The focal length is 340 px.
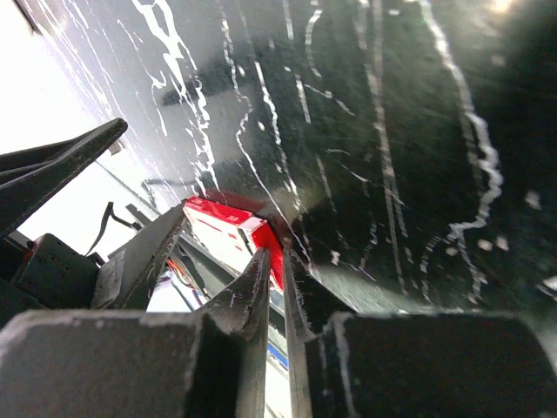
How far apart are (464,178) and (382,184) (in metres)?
0.020

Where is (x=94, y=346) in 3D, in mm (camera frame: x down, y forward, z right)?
(12, 32, -18)

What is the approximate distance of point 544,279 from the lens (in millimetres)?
63

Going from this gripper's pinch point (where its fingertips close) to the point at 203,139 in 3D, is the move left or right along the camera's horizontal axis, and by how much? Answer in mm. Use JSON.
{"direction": "left", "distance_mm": 33}

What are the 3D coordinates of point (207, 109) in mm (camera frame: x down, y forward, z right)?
(-39, 129, -28)

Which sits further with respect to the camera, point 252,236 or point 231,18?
point 252,236

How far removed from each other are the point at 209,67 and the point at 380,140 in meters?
0.065

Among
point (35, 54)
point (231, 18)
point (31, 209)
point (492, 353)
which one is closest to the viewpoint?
point (492, 353)

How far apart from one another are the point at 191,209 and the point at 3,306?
9.6 centimetres

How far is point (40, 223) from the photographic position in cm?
63.8

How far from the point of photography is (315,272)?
111 mm

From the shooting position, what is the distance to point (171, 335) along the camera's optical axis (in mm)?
35

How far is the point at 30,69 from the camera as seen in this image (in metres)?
0.494

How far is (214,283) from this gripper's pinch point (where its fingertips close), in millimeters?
211

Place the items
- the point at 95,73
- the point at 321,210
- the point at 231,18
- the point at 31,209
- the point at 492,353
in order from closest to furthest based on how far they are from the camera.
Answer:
the point at 492,353
the point at 231,18
the point at 321,210
the point at 31,209
the point at 95,73

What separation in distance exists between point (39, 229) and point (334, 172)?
725 mm

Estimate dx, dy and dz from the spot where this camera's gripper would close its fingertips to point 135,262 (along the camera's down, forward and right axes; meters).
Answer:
(0.009, 0.046, -0.083)

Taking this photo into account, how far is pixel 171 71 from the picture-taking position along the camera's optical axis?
0.433 ft

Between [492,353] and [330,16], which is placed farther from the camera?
[330,16]

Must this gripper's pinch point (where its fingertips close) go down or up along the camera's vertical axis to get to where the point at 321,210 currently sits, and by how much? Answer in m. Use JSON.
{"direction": "up", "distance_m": 0.020}

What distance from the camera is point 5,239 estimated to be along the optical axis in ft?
0.595

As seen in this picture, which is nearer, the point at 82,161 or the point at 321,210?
the point at 321,210

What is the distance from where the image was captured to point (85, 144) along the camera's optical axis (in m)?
0.164

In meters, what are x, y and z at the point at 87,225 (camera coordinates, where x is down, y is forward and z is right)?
(0.025, 0.694, -0.399)

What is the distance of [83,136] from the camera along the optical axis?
17.8cm

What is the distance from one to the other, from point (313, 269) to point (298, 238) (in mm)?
23

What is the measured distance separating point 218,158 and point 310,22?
0.289 feet
